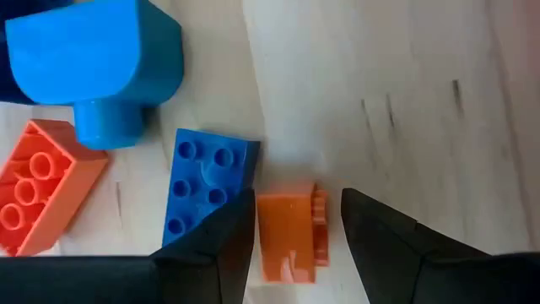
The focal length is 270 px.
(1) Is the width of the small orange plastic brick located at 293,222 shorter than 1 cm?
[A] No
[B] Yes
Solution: A
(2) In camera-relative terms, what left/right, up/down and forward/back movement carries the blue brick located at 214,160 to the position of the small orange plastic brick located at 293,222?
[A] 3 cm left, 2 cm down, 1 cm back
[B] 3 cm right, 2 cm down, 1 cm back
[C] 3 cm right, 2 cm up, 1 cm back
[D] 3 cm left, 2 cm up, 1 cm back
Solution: B
